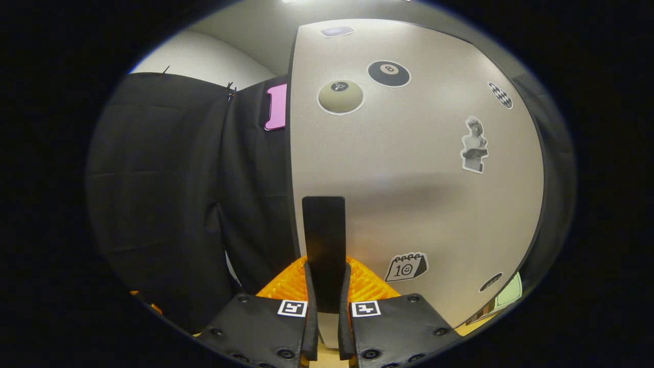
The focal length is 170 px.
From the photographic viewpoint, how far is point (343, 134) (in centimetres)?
15.4

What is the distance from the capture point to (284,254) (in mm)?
688

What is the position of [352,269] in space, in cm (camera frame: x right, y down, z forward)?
(2.0, 7.3, 11.2)

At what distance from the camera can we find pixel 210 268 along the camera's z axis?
2.273 feet

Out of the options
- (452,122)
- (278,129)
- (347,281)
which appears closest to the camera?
(347,281)

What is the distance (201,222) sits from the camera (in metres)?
0.70

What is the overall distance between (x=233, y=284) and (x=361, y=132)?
3.692ft

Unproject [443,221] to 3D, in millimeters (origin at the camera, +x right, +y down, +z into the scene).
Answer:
(120, 40, 134)

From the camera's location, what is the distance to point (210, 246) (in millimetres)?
702

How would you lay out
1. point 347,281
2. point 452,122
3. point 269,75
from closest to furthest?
point 347,281
point 452,122
point 269,75

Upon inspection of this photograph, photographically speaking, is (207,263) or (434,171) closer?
(434,171)

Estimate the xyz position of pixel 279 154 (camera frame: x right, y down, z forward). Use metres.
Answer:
(-0.192, -0.147, 0.617)

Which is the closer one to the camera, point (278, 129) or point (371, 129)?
point (371, 129)

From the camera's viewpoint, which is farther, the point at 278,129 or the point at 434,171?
the point at 278,129

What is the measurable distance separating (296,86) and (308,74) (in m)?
0.03

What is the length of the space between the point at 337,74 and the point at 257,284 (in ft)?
3.42

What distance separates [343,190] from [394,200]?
0.166 ft

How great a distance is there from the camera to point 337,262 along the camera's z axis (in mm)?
117

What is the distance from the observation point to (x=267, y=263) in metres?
0.69

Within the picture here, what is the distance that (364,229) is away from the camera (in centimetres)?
15.3

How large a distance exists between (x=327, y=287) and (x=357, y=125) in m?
0.17

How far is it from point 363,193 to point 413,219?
0.195ft

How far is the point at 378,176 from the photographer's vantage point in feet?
0.49
